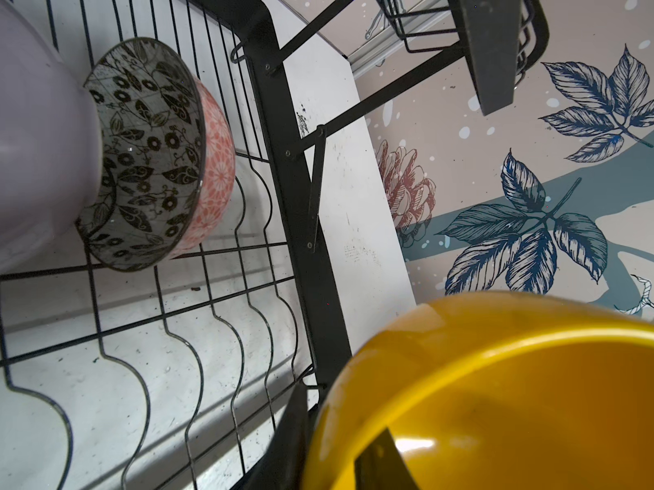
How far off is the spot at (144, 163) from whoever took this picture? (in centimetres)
~19.8 cm.
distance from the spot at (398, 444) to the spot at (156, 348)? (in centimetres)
~17.3 cm.
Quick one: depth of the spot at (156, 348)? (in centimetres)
~19.8 cm.
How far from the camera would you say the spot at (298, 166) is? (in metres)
~0.294 m.
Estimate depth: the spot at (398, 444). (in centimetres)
~10.8 cm.
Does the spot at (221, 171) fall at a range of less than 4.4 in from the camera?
No.
